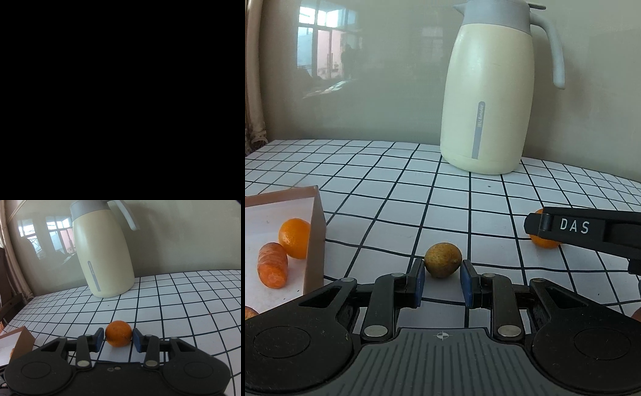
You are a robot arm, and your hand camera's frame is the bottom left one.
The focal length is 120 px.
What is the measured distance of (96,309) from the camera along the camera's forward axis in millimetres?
264

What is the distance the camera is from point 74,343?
0.270 feet

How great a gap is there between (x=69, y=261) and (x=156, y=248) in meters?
0.325

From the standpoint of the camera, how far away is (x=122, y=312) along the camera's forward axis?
0.233m

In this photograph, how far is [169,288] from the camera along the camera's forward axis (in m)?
0.266

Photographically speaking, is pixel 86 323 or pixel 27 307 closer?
pixel 86 323

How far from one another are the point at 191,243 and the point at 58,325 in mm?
449

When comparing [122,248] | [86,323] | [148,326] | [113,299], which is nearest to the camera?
[148,326]

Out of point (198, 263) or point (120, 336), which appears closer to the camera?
point (120, 336)

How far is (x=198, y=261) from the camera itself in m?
0.312

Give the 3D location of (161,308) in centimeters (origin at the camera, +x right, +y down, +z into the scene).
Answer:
(7.8, 2.0, 21.1)

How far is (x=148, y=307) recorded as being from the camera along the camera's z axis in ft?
0.731

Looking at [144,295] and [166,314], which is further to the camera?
[144,295]

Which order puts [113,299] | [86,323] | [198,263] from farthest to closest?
[198,263] > [113,299] > [86,323]

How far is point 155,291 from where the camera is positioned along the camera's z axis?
269 millimetres

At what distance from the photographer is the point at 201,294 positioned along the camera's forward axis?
21.0 cm

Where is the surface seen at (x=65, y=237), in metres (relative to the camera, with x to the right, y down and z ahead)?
(-0.207, -0.235, 0.362)

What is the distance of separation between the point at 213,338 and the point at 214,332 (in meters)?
0.012

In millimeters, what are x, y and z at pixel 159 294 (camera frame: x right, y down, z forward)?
(89, -9, 254)

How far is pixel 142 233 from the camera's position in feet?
1.032

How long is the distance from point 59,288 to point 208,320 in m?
0.561

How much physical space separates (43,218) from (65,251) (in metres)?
0.206

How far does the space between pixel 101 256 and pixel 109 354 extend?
195 millimetres
